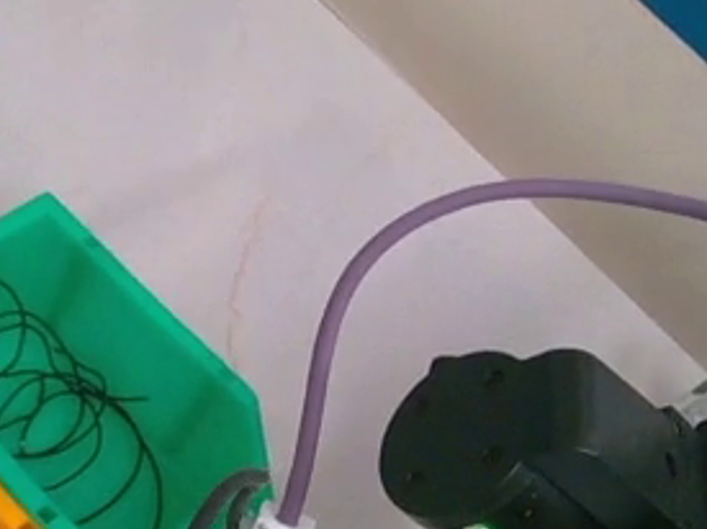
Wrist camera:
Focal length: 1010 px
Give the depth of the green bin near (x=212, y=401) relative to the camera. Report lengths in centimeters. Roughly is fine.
Its depth is about 46 centimeters.
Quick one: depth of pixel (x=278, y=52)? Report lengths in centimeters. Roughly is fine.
About 74 centimeters.
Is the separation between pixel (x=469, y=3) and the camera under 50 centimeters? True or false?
False
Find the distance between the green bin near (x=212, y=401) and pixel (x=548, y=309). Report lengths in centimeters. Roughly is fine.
That's roughly 31 centimeters.
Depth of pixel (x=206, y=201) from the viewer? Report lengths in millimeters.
It's 623 millimeters away.
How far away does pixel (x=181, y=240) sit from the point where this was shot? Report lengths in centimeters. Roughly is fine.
It's roughly 59 centimeters from the lens.
